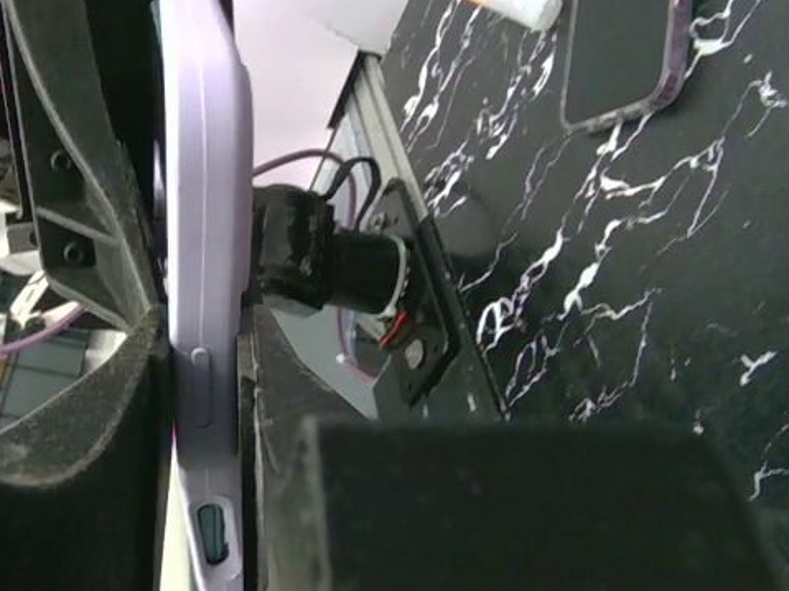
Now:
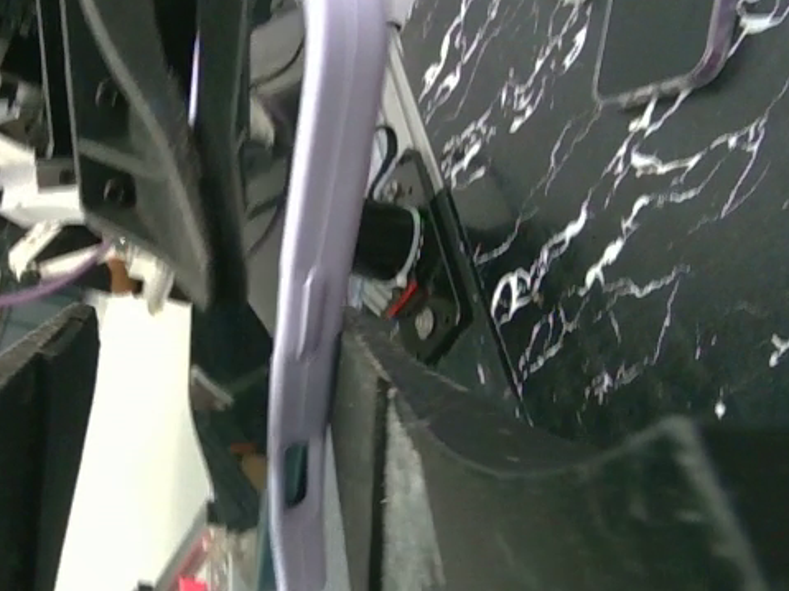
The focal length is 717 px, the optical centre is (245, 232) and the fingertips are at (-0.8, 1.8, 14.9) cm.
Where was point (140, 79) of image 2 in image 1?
[88, 152]
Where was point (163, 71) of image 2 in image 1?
[112, 143]
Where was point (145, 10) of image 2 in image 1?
[93, 83]
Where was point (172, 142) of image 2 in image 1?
[121, 212]
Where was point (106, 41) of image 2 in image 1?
[54, 115]
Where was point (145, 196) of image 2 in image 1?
[104, 258]
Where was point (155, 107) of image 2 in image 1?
[103, 179]
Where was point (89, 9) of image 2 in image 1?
[37, 83]
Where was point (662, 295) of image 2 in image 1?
[637, 317]
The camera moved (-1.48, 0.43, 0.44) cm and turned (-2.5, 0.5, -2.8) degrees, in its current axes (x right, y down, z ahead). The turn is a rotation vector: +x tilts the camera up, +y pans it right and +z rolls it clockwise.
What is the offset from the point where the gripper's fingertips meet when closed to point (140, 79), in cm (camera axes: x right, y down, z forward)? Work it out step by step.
In image 1: (88, 152)
Lens distortion: small
Without the rotation = (88, 152) rotated by (2.5, -0.5, 2.8) degrees = (85, 112)
Shift in x = 85 - 140 = -55 px
Pixels from centre = 85 - 245 = -160 px
Depth = (focal length * move right - pixels from centre * move ahead) / shift = (717 * (-1.48) - (-160) * 0.44) / (-55) = (-1061.16 - (-70.4)) / (-55) = -990.76 / (-55) = 18.0 cm
Right of the camera = (x - centre x) * depth / focal length = (140 - 245) * 18.0 / 717 = -2.6 cm
Down from the camera = (y - centre y) * depth / focal length = (79 - 232) * 18.0 / 717 = -3.8 cm
From the fingertips = (right, down, depth) - fingertips = (-2.6, -3.8, 18.0) - (-0.8, 1.8, 14.9) = (-1.8, -5.6, 3.1) cm
Between the fingers? no
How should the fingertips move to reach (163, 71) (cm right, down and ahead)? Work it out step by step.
In image 1: (112, 143)
Lens distortion: small
Without the rotation = (112, 143) rotated by (2.5, -0.5, 2.8) degrees = (110, 104)
Shift in x = 110 - 163 = -53 px
Pixels from centre = 110 - 245 = -135 px
Depth = (focal length * move right - pixels from centre * move ahead) / shift = (717 * (-1.48) - (-135) * 0.44) / (-53) = (-1061.16 - (-59.4)) / (-53) = -1001.76 / (-53) = 18.9 cm
Right of the camera = (x - centre x) * depth / focal length = (163 - 245) * 18.9 / 717 = -2.2 cm
Down from the camera = (y - centre y) * depth / focal length = (71 - 232) * 18.9 / 717 = -4.2 cm
From the fingertips = (right, down, depth) - fingertips = (-2.2, -4.2, 18.9) - (-0.8, 1.8, 14.9) = (-1.4, -6.0, 4.0) cm
Between the fingers? no
